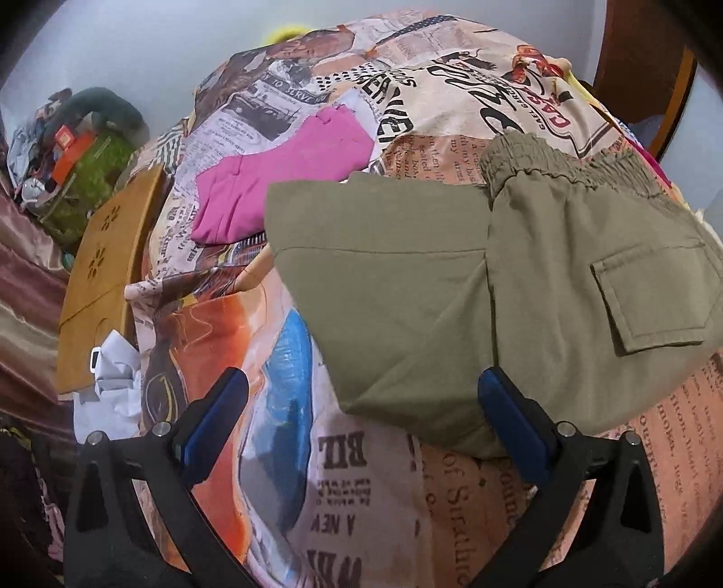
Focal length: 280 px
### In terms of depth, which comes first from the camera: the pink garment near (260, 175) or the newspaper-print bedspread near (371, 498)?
newspaper-print bedspread

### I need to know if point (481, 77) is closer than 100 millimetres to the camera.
No.

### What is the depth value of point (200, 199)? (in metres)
0.333

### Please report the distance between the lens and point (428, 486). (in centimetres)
9.4

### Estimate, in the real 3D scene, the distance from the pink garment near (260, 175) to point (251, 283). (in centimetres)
16.3

